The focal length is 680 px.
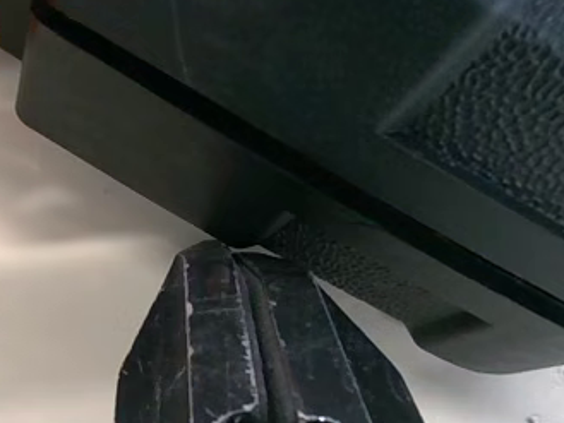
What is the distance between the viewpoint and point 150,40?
67 millimetres

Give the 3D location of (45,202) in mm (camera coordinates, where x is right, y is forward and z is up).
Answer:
(-37, 101, 1)

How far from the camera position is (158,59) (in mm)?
68

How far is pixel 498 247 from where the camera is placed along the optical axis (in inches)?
3.00

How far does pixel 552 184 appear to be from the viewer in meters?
0.07

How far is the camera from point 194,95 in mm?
73

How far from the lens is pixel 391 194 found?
0.07 m

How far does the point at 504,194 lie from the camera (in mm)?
71

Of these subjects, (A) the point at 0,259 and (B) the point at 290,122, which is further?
(A) the point at 0,259

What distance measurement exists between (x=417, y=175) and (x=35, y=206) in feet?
0.20

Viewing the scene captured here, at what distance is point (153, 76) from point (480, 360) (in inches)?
2.51

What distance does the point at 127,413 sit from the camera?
0.210 ft

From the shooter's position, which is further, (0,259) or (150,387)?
(0,259)

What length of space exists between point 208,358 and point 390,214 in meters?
0.03

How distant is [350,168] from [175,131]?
0.066ft

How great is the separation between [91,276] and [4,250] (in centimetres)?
1.4

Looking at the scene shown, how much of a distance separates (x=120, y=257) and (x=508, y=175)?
58mm

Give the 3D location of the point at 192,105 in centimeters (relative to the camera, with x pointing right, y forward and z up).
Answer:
(-1.0, 7.3, 1.2)

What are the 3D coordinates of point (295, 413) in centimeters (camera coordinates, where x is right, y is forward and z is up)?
(0.1, 6.2, -1.8)

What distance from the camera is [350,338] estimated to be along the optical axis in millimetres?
70
